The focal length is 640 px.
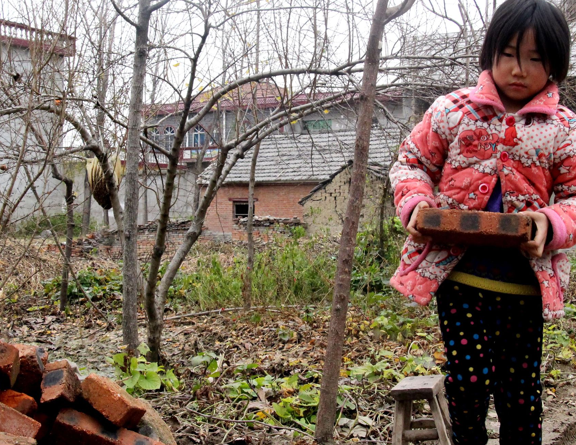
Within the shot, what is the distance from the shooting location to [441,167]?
86.7 inches

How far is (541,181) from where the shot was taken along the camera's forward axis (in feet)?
6.65

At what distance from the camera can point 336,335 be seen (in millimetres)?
3214

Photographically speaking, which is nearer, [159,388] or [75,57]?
[159,388]

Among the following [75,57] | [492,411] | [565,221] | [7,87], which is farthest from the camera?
[75,57]

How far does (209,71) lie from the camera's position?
624 centimetres

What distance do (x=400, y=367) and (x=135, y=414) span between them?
2.78 meters

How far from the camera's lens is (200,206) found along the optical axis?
517cm

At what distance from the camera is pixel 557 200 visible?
2.04m

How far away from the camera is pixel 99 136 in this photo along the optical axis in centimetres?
608

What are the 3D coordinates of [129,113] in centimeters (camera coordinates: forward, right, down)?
(473, -119, -81)

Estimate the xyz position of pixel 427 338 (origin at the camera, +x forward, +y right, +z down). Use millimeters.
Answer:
(5800, 1251, 1038)

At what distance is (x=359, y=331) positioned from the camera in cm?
629

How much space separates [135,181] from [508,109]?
3191mm

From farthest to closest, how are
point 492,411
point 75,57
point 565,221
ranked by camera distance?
point 75,57 > point 492,411 > point 565,221

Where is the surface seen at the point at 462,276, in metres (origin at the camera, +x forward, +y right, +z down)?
(2.07, 0.56, 0.17)

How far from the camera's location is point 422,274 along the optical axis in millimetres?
2099

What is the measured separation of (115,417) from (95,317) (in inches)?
254

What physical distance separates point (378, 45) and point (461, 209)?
1.45 metres

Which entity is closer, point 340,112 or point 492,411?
point 492,411

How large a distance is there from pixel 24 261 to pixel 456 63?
15.6ft

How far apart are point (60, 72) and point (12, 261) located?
1734mm
